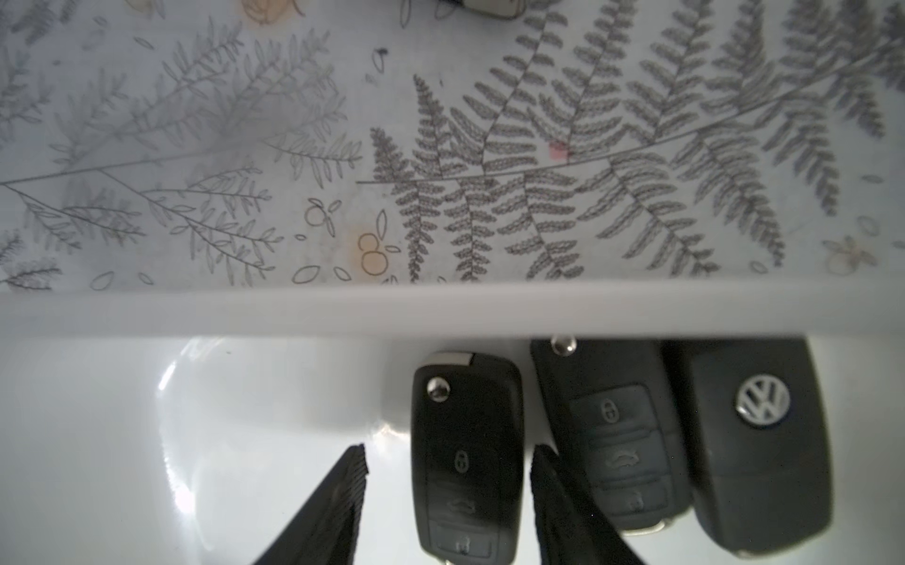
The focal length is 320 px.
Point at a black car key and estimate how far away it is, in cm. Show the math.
Position in the image: (466, 391)
Endpoints: (412, 458), (523, 458)
Apparent span = 523 - 412 = 111 px
True span ~ 3.2 cm
Depth = focal length * true span / apparent span = 320 * 3.2 / 111 = 9.2 cm
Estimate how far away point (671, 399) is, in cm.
8.4
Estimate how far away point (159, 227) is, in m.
0.11
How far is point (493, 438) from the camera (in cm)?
9.0
